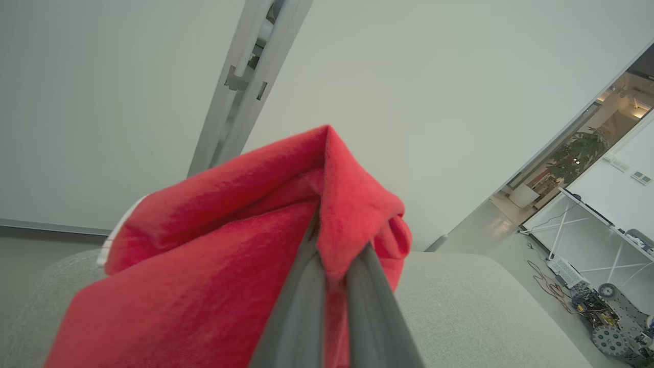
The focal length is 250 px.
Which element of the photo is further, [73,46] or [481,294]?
[481,294]

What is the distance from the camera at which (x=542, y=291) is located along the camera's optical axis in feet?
6.807

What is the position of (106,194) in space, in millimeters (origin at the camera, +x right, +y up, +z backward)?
(-422, -21, -466)

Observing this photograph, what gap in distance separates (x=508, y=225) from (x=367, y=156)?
3360mm

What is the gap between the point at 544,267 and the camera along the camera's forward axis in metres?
2.574

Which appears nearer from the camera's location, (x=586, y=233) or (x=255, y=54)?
(x=255, y=54)

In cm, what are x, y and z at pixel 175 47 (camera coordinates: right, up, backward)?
(-22.2, 19.8, -35.8)

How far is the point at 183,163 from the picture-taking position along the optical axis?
0.482m

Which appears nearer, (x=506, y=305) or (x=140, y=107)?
(x=140, y=107)

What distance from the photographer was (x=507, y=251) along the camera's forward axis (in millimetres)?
2360

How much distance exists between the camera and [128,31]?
12.81 inches

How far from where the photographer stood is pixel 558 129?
0.818 m

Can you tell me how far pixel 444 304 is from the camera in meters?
0.428

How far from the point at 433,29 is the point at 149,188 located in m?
0.625

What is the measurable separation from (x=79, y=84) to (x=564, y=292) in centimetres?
346.9

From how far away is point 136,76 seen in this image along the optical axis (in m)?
0.362

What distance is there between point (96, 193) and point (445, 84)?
743mm

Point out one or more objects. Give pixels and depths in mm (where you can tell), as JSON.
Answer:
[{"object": "seat", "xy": [485, 307], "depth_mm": 495}, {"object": "garment", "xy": [204, 266]}]
